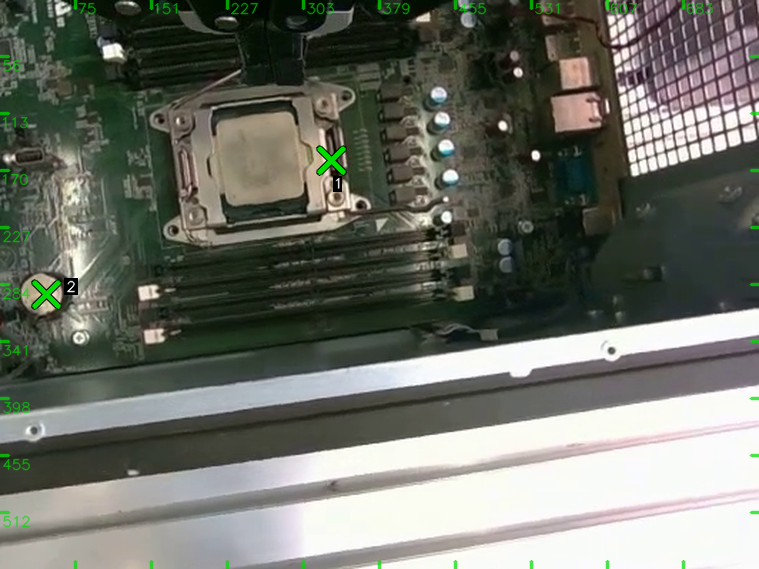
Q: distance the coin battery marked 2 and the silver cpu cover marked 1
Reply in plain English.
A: A string stretched from the coin battery marked 2 to the silver cpu cover marked 1 would measure 15.3 cm.
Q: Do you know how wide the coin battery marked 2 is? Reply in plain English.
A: Edge to edge, the coin battery marked 2 spans 2.4 cm.
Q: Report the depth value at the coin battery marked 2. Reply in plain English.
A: The range from the camera to the coin battery marked 2 is 27.2 cm.
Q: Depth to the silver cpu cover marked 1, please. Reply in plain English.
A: From the viewpoint of this photo, the silver cpu cover marked 1 is 27.9 cm away.
